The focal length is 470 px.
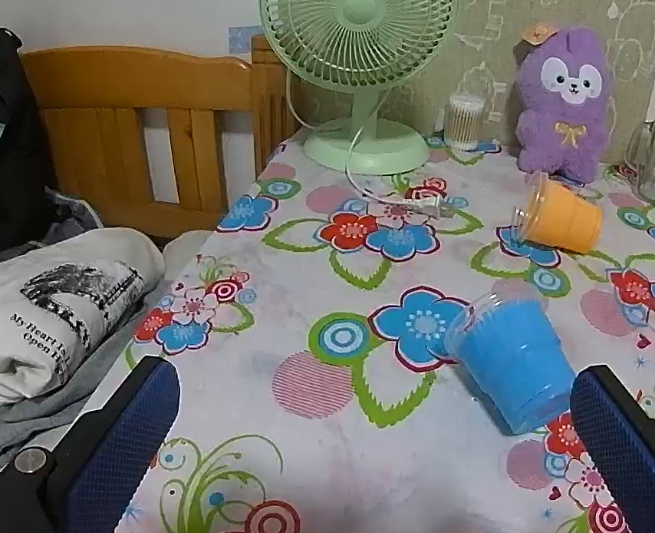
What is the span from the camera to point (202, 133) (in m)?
0.765

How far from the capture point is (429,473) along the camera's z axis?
0.864 ft

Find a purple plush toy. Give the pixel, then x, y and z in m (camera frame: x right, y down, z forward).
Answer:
(567, 101), at (0.320, -0.217, 0.545)

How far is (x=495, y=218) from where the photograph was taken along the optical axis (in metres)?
0.507

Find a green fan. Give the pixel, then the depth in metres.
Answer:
(360, 28), 0.447 metres

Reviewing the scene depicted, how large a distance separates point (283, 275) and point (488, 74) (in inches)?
18.22

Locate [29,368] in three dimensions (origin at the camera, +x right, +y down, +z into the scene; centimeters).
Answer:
(-31.0, 11.1, 41.2)

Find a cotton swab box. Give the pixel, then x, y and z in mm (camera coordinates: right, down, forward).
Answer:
[468,120], at (204, -211, 643)

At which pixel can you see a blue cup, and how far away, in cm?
[510,366], 27.0 cm

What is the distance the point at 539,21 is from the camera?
0.573 m

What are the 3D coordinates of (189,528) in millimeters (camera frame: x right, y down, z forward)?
(-80, 149, 230)

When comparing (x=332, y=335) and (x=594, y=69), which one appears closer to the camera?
(x=332, y=335)

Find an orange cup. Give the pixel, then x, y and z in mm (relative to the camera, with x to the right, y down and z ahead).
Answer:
(560,216), at (226, -46, 419)

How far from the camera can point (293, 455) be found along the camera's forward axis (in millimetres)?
275

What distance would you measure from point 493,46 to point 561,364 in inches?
20.96

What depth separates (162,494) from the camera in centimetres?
24.6

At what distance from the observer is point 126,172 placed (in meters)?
0.848

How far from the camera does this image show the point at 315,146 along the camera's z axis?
24.73 inches

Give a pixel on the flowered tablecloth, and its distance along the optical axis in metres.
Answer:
(353, 428), 0.293 metres

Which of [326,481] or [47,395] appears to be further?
[47,395]

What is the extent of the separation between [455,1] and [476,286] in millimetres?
309

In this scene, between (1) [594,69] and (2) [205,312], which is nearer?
(2) [205,312]

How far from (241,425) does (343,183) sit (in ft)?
1.163
